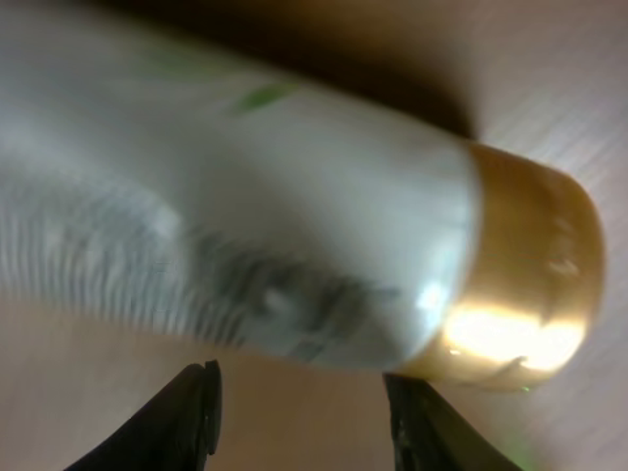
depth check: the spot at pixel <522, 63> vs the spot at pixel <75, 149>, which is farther The spot at pixel <522, 63>
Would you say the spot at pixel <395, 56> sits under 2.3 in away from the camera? Nope
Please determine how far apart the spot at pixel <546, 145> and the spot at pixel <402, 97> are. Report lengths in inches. 1.5 in
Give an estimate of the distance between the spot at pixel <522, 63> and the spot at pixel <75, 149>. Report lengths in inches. 3.6 in
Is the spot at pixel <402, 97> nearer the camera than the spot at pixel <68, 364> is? Yep
